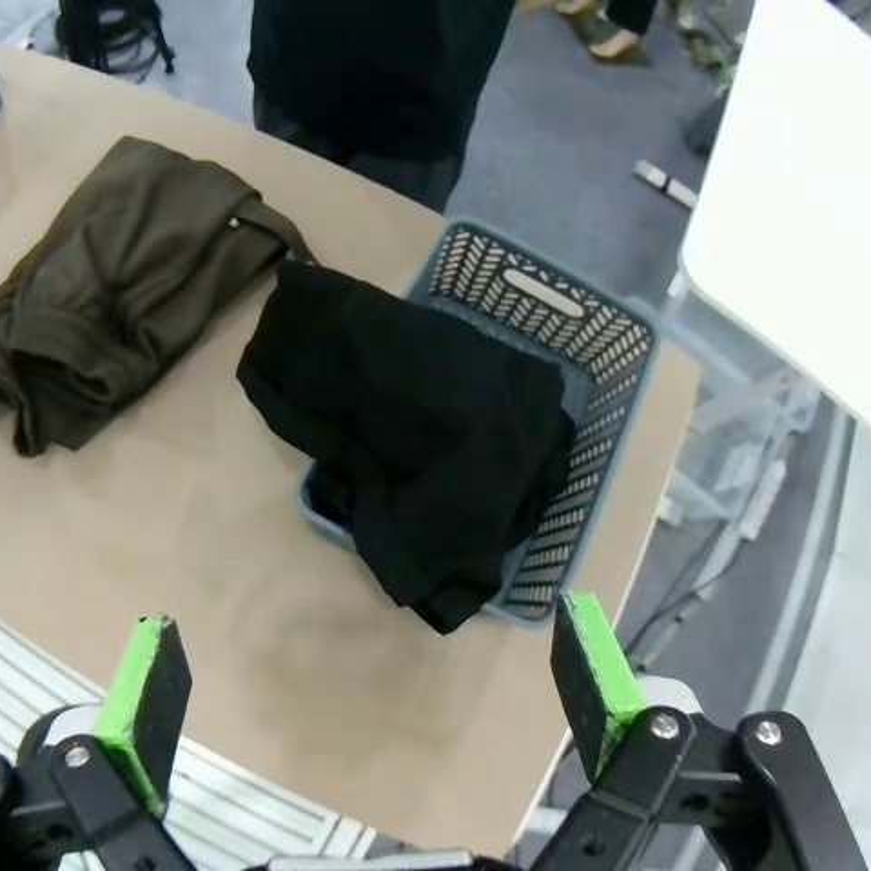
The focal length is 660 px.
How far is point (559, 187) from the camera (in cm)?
185.1
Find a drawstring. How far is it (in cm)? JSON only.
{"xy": [274, 229], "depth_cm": 59.7}
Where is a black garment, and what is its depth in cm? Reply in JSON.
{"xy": [409, 438], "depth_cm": 44.3}
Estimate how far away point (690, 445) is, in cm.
168.7
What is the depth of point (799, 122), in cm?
90.7
